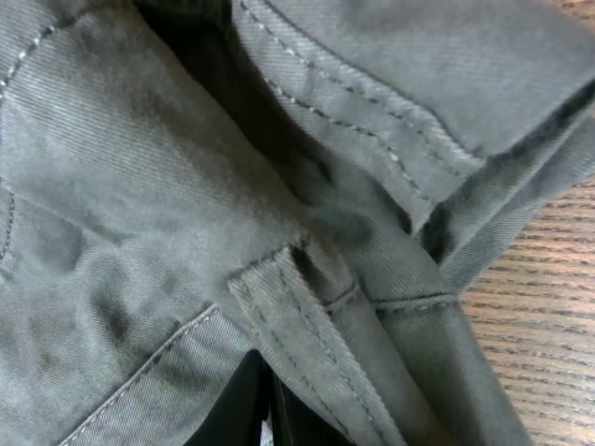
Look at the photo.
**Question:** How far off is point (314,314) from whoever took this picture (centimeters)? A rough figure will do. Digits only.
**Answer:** 7

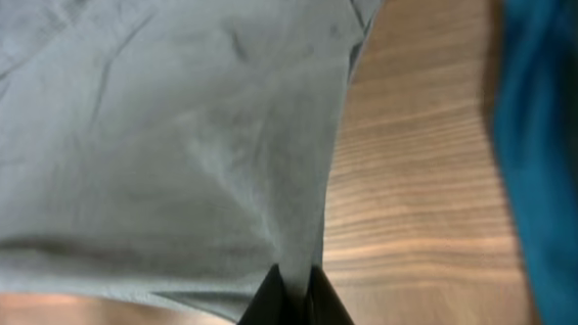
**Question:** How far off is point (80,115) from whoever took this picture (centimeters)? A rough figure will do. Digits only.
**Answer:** 35

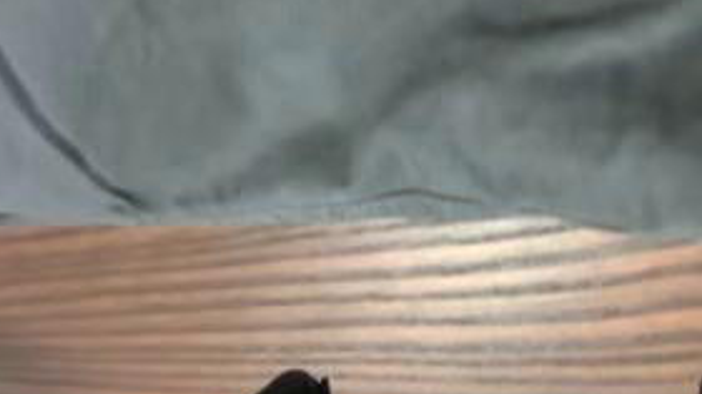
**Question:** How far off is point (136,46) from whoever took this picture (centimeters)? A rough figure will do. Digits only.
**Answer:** 22

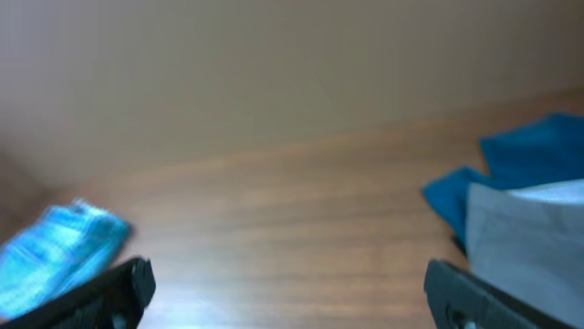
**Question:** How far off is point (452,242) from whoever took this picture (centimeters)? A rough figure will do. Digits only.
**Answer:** 40

